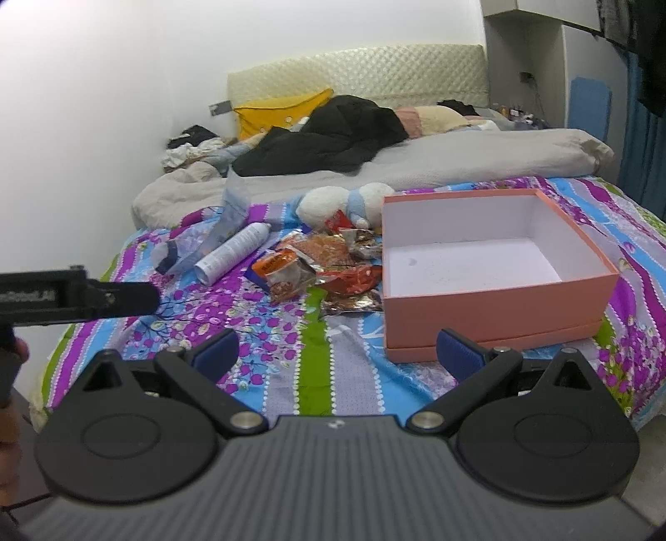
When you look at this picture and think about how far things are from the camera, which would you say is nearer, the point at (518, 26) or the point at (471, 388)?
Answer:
the point at (471, 388)
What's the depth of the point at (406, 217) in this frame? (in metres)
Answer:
0.617 meters
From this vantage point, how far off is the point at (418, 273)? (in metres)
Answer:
0.571 meters
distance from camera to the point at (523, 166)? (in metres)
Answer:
0.812 meters
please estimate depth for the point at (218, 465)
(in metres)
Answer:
0.042 meters
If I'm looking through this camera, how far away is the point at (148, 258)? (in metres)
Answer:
0.779 meters
